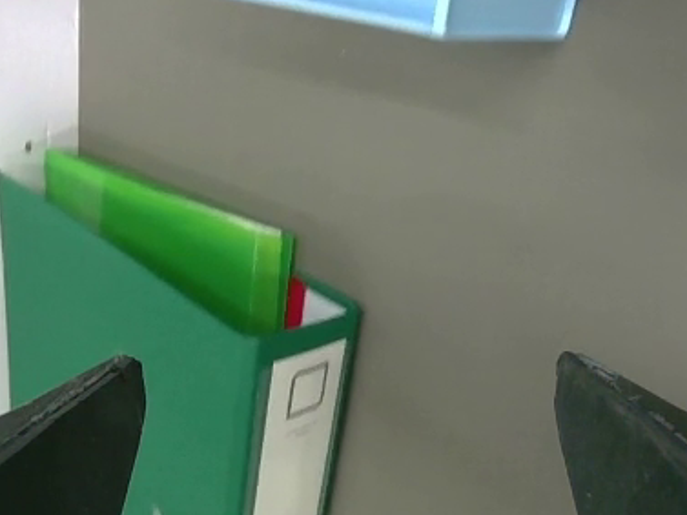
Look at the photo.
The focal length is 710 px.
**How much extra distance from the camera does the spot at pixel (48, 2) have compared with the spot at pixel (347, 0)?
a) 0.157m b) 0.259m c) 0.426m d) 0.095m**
a

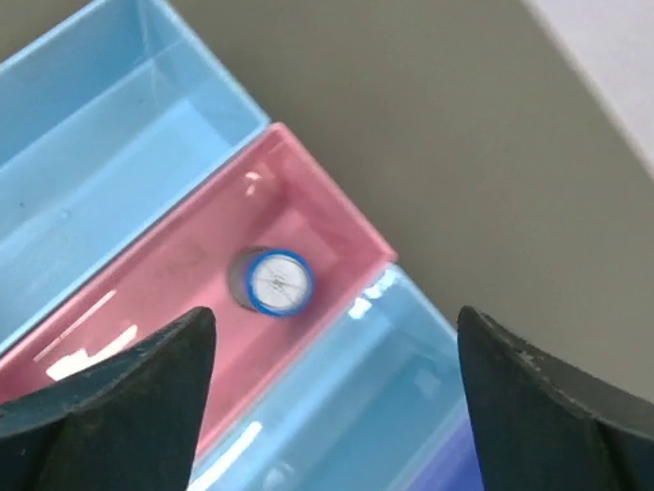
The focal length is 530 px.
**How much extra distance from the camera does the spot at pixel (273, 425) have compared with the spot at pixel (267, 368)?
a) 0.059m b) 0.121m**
a

